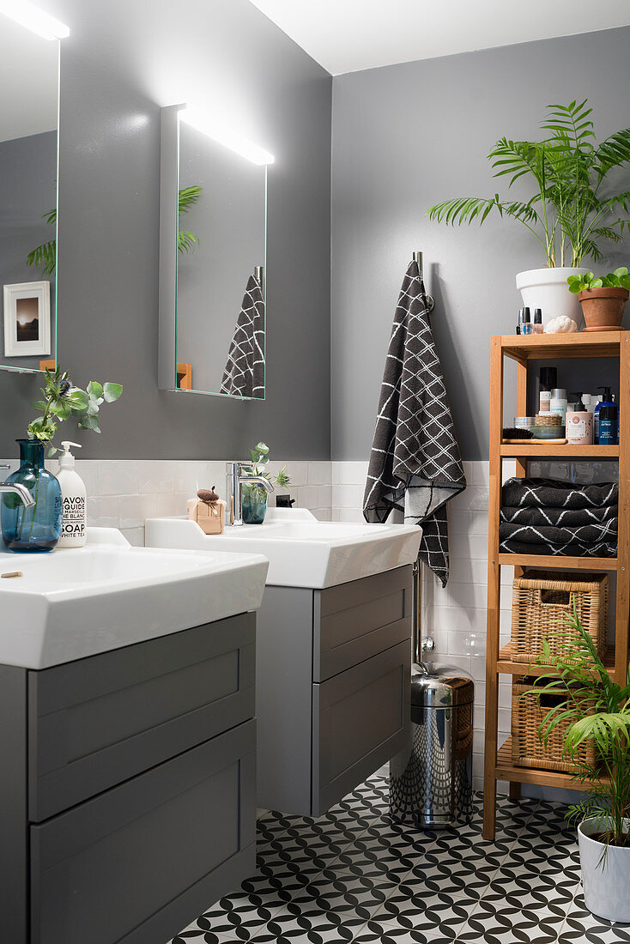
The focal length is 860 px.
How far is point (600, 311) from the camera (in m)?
2.643
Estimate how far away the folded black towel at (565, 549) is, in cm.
265.4
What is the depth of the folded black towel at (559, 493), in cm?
267.4
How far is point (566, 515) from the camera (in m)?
2.637
